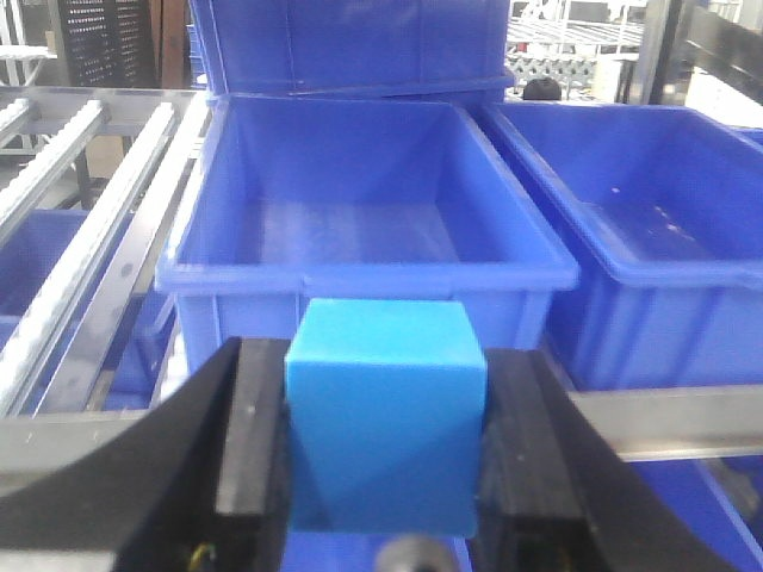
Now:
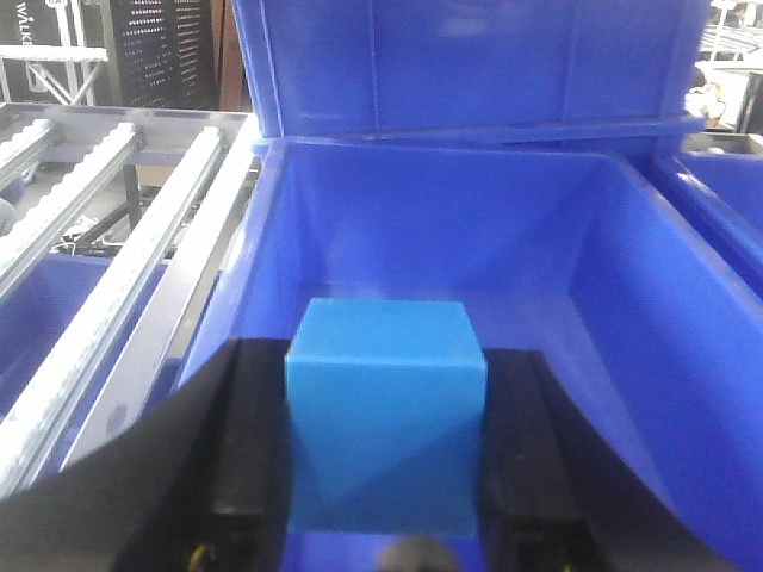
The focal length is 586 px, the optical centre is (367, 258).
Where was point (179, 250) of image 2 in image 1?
[154, 182]
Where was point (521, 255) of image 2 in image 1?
[401, 176]
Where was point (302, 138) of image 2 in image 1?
[241, 94]
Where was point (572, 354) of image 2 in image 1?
[433, 237]
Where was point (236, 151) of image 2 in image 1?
[187, 121]
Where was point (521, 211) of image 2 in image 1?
[398, 144]
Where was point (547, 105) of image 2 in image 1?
[410, 69]
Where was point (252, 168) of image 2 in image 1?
[204, 128]
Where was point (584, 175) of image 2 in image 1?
[438, 117]
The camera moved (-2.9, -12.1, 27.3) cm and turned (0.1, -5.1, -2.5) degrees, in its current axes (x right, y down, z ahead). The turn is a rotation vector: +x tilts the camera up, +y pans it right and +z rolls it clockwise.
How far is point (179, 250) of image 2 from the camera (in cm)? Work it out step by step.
In image 1: (154, 182)
Lens distortion: small
Corrected for the turn = (154, 182) rotated by (-0.1, 5.1, 2.5) degrees = (215, 177)
Parallax in y = 177 − 250 = -73 px
Pixels from centre = 177 − 258 = -81 px
Depth = (focal length × move down − pixels from centre × move ahead) ÷ parallax = (586 × (-12.1) − (-81) × 27.3) ÷ (-73) = (-7090.6 − (-2211.3)) ÷ (-73) = -4879.3 ÷ (-73) = 66.8 cm
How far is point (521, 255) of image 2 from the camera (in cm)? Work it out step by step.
In image 1: (401, 176)
Lens distortion: small
Corrected for the turn = (401, 176) rotated by (-0.1, 5.1, 2.5) degrees = (457, 179)
Parallax in y = 179 − 255 = -76 px
Pixels from centre = 179 − 258 = -79 px
Depth = (focal length × move down − pixels from centre × move ahead) ÷ parallax = (586 × (-12.1) − (-79) × 27.3) ÷ (-76) = (-7090.6 − (-2156.7)) ÷ (-76) = -4933.9 ÷ (-76) = 64.9 cm
